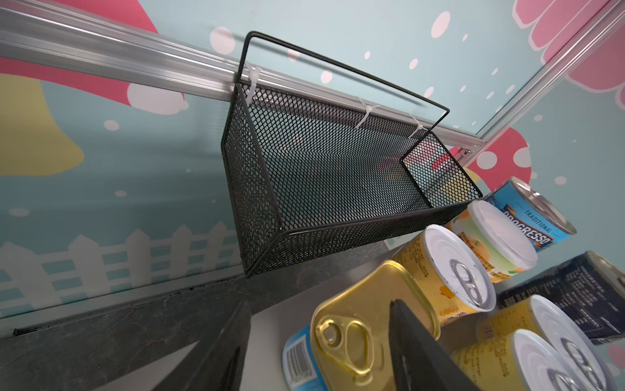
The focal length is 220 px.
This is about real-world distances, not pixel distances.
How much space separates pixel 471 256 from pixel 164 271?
509mm

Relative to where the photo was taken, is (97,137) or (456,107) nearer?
(97,137)

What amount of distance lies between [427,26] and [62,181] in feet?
1.60

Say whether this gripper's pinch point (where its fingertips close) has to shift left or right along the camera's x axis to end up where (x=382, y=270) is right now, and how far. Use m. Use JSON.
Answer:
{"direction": "right", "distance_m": 0.049}

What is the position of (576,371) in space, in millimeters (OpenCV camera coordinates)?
(206, 136, 173)

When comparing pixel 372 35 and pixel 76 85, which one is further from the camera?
pixel 372 35

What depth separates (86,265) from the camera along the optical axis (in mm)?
336

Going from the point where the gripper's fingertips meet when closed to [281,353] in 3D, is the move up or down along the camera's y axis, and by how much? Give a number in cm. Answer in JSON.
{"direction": "down", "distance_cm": 5.0}

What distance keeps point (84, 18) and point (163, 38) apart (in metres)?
0.04

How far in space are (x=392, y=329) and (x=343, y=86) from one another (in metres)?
0.30

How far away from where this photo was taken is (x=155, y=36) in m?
0.18

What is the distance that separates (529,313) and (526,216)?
10.3 cm

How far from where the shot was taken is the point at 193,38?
203 millimetres

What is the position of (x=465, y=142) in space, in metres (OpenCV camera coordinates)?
(0.369, -0.106, 0.542)

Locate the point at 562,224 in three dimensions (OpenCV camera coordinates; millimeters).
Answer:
(277, 39, 246)

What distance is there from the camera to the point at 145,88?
0.21 m

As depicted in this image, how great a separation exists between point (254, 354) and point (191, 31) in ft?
0.82

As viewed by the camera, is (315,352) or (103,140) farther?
(103,140)

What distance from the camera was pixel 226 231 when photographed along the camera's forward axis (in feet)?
1.42

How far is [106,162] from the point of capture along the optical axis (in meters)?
0.25

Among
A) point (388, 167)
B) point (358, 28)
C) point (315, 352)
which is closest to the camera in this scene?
point (315, 352)

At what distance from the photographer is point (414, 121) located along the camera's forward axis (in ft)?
1.27

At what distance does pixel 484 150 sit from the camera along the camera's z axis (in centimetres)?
61.6

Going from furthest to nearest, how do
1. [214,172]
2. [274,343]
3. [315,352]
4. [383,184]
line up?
[383,184]
[214,172]
[274,343]
[315,352]

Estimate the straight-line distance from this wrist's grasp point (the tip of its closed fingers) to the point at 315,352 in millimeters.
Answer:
29

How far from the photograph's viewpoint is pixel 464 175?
14.38 inches

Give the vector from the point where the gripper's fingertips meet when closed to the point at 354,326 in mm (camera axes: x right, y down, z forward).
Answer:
(22, 22, 29)
